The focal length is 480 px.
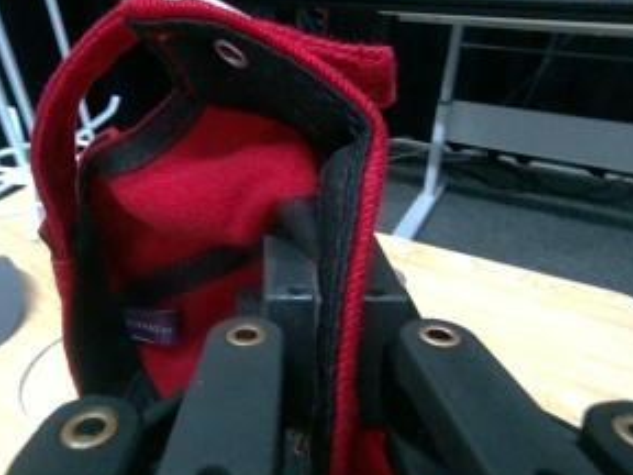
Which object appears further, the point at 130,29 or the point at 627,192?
the point at 627,192

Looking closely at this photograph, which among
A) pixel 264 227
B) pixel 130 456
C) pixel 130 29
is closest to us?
pixel 130 456

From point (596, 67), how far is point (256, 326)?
6.853 ft

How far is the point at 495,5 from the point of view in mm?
1012

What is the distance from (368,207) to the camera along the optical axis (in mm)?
81

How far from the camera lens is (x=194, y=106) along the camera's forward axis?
128 millimetres

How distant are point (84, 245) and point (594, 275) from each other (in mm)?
1681

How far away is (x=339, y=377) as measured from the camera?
0.076 m

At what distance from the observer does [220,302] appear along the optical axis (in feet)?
0.499

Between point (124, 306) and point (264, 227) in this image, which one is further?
point (124, 306)

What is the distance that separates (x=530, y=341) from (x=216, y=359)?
0.454 metres

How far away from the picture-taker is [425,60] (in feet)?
6.828

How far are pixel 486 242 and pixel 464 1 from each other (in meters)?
0.871

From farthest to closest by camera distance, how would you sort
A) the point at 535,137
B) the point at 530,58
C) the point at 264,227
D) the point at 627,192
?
the point at 627,192 → the point at 530,58 → the point at 535,137 → the point at 264,227

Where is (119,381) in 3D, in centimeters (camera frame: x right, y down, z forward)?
(-6.8, 5.0, 15.8)

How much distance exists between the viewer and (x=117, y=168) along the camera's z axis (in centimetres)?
14.6

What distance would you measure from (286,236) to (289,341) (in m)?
0.035

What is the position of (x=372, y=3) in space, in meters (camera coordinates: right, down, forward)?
(0.123, -0.528, 1.093)

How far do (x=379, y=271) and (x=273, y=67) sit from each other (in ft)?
0.143

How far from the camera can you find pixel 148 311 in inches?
6.22

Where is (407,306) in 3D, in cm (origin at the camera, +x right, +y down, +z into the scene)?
(1.5, 1.1, 8.1)

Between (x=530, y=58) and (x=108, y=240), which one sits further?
(x=530, y=58)

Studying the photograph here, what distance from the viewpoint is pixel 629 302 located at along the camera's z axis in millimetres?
513
